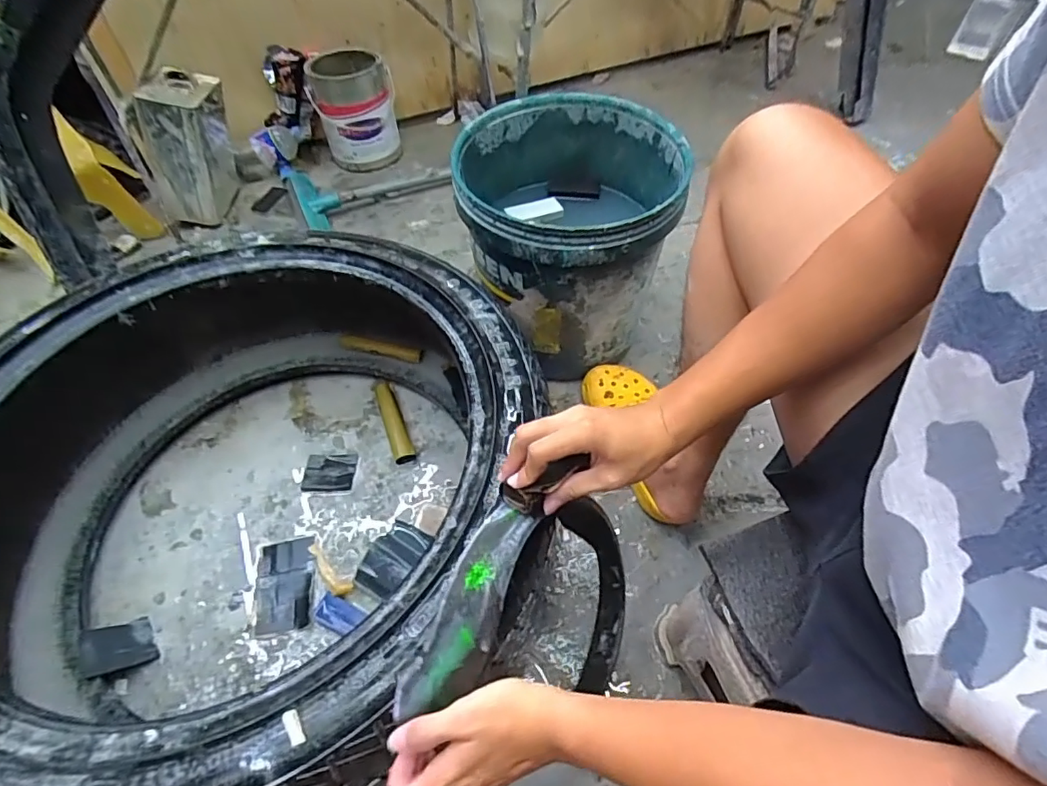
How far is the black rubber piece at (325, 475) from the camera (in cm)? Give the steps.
Edge pixels: (303, 472), (355, 472)
True size ≈ 7.6 cm
Apparent size = 355 - 303 = 52 px
Focal length ≈ 530 px
Distance = focal length × true size / apparent size = 530 × 7.6 / 52 = 77.5 cm
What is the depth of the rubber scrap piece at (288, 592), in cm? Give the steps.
Edge pixels: (283, 541), (283, 634)
True size ≈ 12.0 cm
Apparent size = 634 - 541 = 93 px
Distance = focal length × true size / apparent size = 530 × 12.0 / 93 = 68.4 cm
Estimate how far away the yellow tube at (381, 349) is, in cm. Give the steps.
Edge pixels: (340, 338), (422, 357)
True size ≈ 13.7 cm
Apparent size = √((422 - 340)² + (357 - 338)²) = 84 px
Distance = focal length × true size / apparent size = 530 × 13.7 / 84 = 86.4 cm
